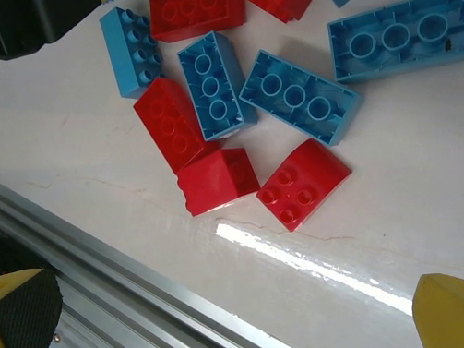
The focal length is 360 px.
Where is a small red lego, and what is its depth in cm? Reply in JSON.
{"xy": [312, 172], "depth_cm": 20.5}
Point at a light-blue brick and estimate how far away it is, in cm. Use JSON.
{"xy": [211, 70], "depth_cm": 23.3}
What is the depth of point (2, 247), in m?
0.41
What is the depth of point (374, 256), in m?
0.21
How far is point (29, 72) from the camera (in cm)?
37.1
